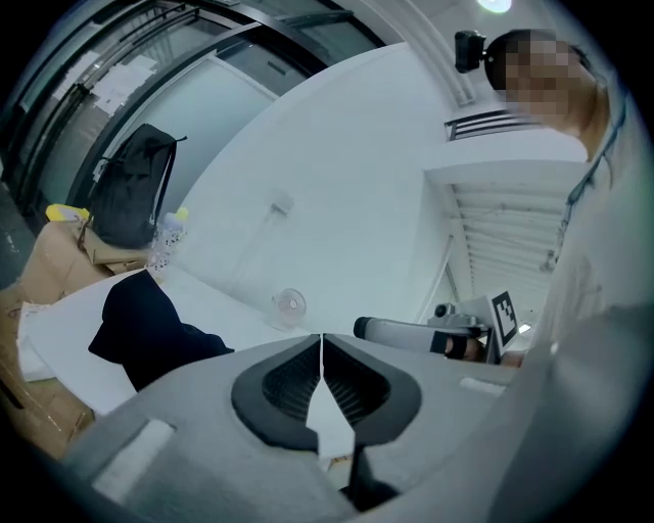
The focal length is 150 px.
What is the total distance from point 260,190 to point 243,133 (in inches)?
11.27

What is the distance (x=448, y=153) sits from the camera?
1.070 m

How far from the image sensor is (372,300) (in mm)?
1151

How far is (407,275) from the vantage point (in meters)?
1.364

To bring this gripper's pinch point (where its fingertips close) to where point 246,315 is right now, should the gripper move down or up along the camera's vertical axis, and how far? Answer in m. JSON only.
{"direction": "down", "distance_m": 0.174}

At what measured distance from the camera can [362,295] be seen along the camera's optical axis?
1.079 meters

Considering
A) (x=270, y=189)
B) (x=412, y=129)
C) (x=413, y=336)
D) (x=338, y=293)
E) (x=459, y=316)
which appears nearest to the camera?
(x=413, y=336)

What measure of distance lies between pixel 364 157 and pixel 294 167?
0.486m

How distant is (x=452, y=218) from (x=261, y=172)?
2080 millimetres

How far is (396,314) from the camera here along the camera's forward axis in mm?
1408

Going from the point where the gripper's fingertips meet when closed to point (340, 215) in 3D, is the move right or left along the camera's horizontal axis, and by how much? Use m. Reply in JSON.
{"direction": "right", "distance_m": 0.096}

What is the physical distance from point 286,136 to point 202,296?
2.647 feet

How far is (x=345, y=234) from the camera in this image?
91.3 cm

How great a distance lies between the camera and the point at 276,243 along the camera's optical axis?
0.735 metres

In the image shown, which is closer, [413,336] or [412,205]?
[413,336]

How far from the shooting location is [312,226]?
80.3 cm

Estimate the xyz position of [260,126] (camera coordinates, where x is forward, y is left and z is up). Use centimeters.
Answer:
(56.3, 29.5, 62.5)

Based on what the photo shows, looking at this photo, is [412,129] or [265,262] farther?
[412,129]

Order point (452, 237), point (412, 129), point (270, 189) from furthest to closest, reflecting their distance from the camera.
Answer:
1. point (452, 237)
2. point (412, 129)
3. point (270, 189)

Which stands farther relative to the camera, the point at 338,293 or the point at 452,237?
the point at 452,237

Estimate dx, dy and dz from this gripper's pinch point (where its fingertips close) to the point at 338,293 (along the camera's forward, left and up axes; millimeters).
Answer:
(857, -93, -170)

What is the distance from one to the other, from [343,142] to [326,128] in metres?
0.133

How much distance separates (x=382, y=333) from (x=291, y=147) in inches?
33.48

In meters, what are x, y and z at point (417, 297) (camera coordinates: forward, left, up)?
(1.594, -1.092, -0.452)

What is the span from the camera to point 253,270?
702 millimetres

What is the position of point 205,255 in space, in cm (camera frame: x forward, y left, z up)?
(58.2, 51.1, 1.3)

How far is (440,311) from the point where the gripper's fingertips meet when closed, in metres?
0.158
